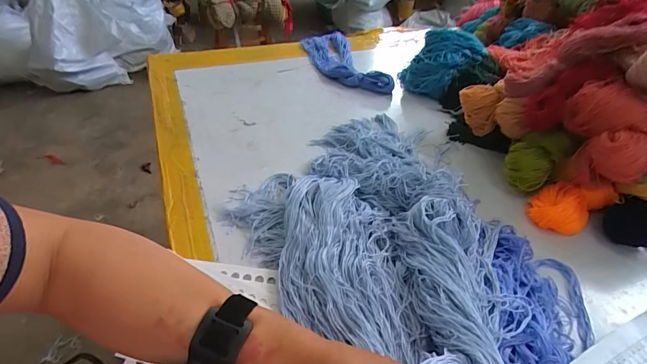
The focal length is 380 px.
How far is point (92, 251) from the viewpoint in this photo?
0.917 feet

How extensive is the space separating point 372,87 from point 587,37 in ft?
1.157

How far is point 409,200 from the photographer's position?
48.2 cm

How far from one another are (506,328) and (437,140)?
1.125ft

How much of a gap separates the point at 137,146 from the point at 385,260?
4.734ft

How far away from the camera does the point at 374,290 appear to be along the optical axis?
375 mm

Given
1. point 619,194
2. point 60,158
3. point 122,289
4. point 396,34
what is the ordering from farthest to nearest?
1. point 60,158
2. point 396,34
3. point 619,194
4. point 122,289

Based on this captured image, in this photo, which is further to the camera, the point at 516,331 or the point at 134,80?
the point at 134,80

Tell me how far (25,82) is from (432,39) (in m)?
2.134

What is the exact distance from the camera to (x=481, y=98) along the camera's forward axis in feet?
1.974

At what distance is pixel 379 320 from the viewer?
0.356 m

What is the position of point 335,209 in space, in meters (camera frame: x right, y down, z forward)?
(0.014, 0.033, 0.453)

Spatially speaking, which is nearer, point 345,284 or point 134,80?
point 345,284

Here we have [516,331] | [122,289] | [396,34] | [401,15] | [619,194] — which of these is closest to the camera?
[122,289]

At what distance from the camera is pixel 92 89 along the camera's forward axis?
1.908 m

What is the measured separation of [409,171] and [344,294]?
210 millimetres

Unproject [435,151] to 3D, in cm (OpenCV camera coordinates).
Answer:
(18.2, -4.9, 61.3)

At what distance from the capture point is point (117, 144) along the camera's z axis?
1597mm

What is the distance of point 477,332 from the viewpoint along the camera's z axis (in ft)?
1.073

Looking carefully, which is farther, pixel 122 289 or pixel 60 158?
pixel 60 158

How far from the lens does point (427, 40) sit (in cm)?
73.1

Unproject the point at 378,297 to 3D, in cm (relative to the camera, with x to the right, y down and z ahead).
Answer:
(5.4, 11.4, 37.1)

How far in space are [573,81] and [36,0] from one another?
6.664 feet
